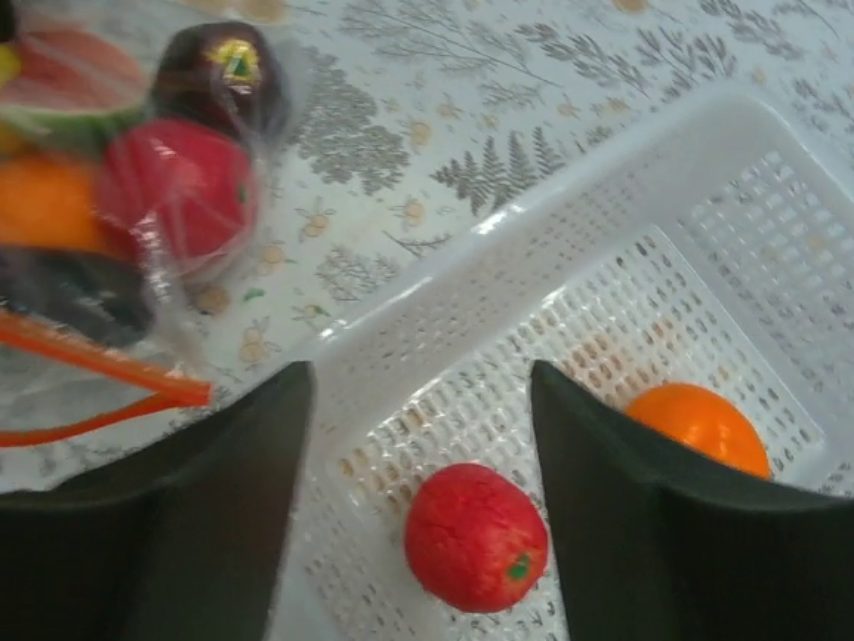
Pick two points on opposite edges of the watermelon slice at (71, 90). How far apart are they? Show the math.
Physical size: about 6.0 cm
Endpoints: (20, 70), (140, 118)
Size in the image = sqrt((140 - 20)^2 + (118 - 70)^2) = 129 px
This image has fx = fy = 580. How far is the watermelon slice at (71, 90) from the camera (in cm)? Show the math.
Depth = focal length * physical size / size in the image = 580 * 6.0 / 129 = 27.0 cm
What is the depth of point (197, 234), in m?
0.269
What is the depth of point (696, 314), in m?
0.387
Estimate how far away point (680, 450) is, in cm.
8.5
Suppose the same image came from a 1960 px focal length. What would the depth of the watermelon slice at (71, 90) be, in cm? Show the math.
Depth = focal length * physical size / size in the image = 1960 * 6.0 / 129 = 91.2 cm
